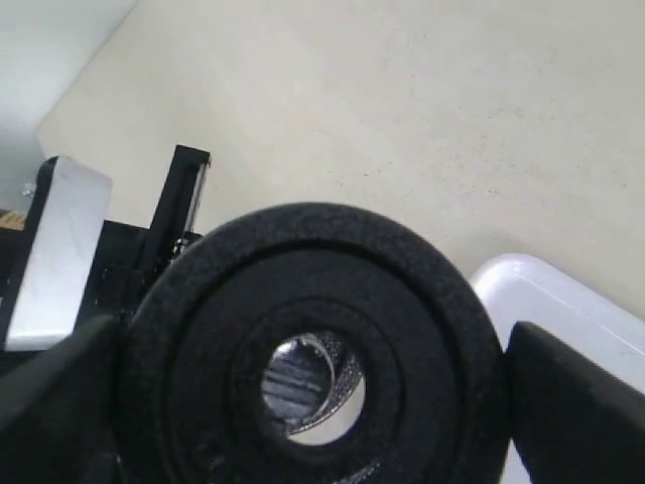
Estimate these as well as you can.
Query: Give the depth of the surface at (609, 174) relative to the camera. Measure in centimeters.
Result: 35.6 cm.
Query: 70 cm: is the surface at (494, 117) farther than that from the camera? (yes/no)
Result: No.
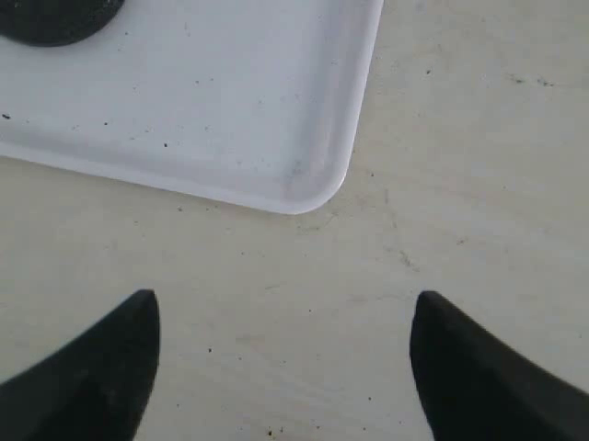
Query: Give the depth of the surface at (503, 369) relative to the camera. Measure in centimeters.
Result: 8.1 cm.
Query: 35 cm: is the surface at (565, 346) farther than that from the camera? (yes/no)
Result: No.
